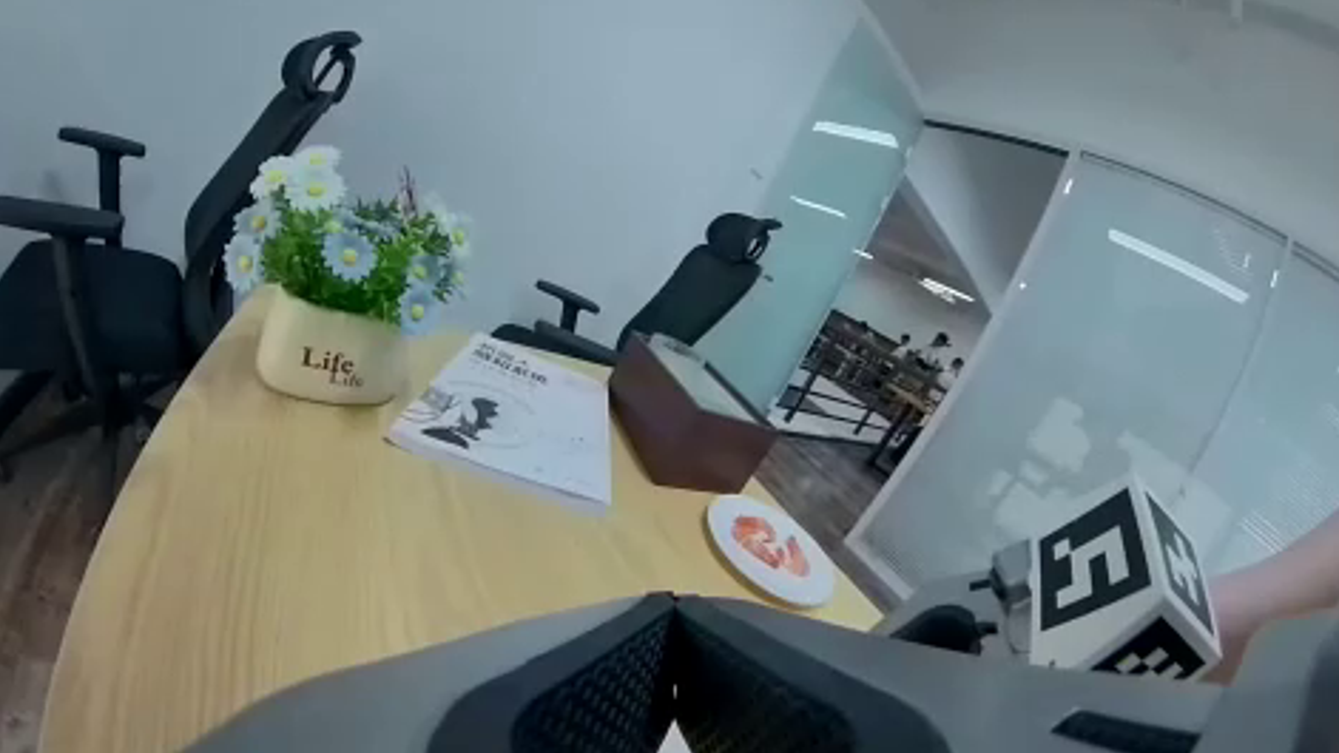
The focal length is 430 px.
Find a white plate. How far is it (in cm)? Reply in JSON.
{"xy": [808, 592], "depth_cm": 38.8}
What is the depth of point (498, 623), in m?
0.220
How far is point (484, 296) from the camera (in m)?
1.496
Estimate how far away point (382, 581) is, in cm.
20.3
